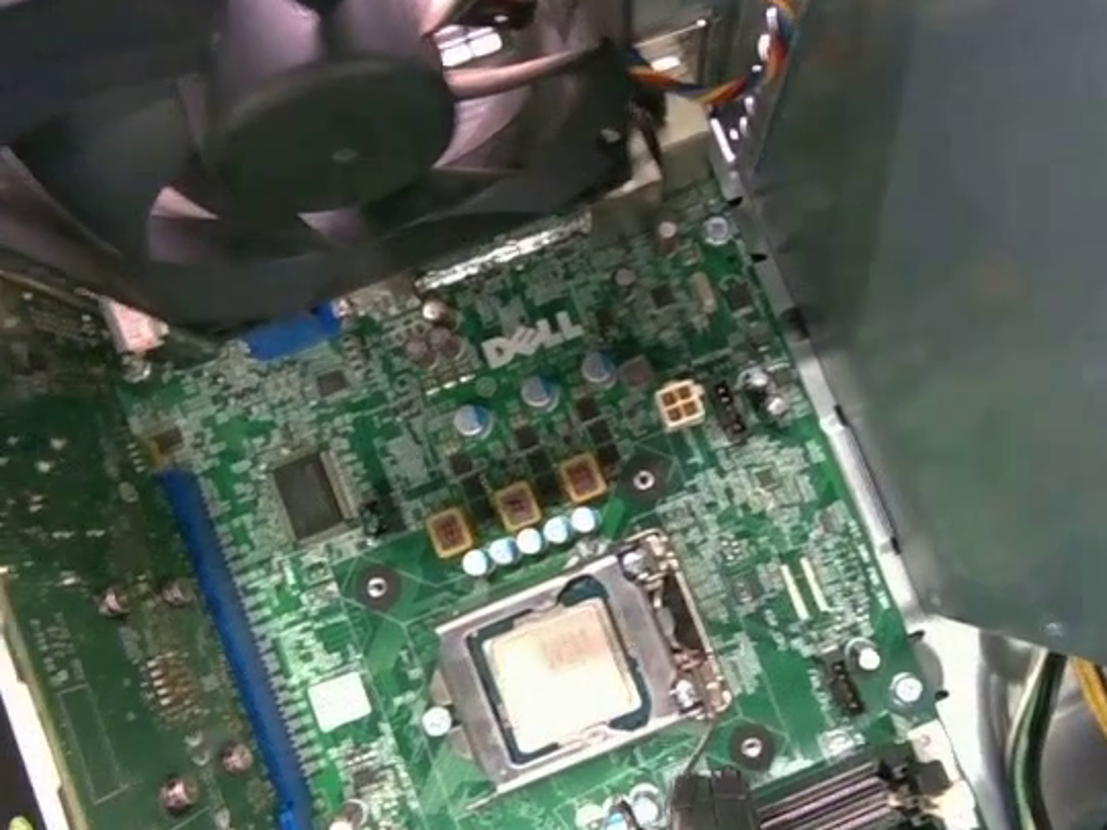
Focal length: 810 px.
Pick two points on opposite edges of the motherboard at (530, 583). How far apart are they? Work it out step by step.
Physical size ≈ 18.2 cm
Edges: (31, 680), (859, 521)
Apparent size = √((859 - 31)² + (680 - 521)²) = 843 px
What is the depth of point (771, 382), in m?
0.218
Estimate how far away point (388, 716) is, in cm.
21.0
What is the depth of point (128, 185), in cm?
12.2
